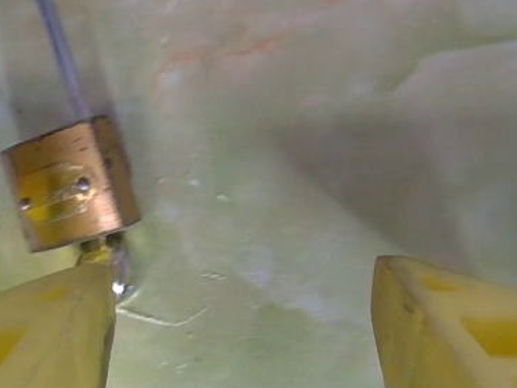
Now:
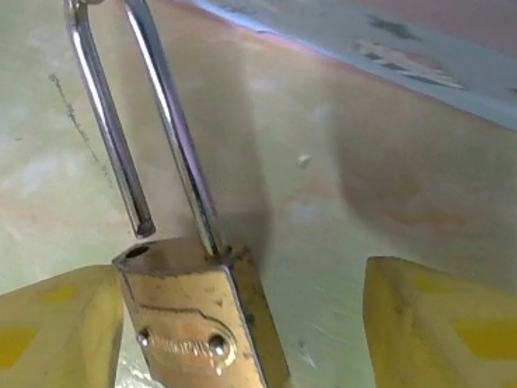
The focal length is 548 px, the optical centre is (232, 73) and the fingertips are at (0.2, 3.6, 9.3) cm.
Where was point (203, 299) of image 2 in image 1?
[72, 148]
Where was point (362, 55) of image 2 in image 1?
out of view
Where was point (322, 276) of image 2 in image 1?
[192, 119]
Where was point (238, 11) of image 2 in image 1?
out of view
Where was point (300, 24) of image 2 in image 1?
out of view
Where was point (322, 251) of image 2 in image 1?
[189, 101]
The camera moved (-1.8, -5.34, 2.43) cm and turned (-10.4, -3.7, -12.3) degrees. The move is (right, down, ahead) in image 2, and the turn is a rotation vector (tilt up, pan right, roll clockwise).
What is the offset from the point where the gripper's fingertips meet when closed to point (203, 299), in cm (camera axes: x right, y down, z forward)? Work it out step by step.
Match in image 1: (72, 148)
Lens distortion: small
With the camera's turn undone = (72, 148) rotated by (10.4, 3.7, 12.3) degrees = (109, 17)
Parallax in y = 17 − 299 = -282 px
Pixels from centre = 17 − 73 = -56 px
Depth = (focal length × move down − pixels from centre × move ahead) / parallax = (548 × (-5.34) − (-56) × 2.43) / (-282) = (-2926.32 − (-136.08)) / (-282) = -2790.24 / (-282) = 9.9 cm
Right of the camera = (x − centre x) × depth / focal length = (203 − 232) × 9.9 / 548 = -0.5 cm
Down from the camera = (y − centre y) × depth / focal length = (299 − 73) × 9.9 / 548 = 4.1 cm
From the fingertips = (right, down, depth) − fingertips = (-0.5, 4.1, 9.9) − (0.2, 3.6, 9.3) = (-0.7, 0.5, 0.6) cm
If I closed now, would that point be between the fingertips? yes
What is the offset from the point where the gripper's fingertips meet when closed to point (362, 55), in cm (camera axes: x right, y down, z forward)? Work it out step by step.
Match in image 1: out of view, so can't triangulate
Depth by eye ≈ 9.2 cm
Right of the camera = (x − centre x) × depth / focal length = (362 − 232) × 9.2 / 548 = 2.2 cm
Down from the camera = (y − centre y) × depth / focal length = (55 − 73) × 9.2 / 548 = -0.3 cm
From the fingertips = (right, down, depth) − fingertips = (2.2, -0.3, 9.2) − (0.2, 3.6, 9.3) = (2.0, -3.9, -0.1) cm
If I closed now, would that point be between the fingertips? no
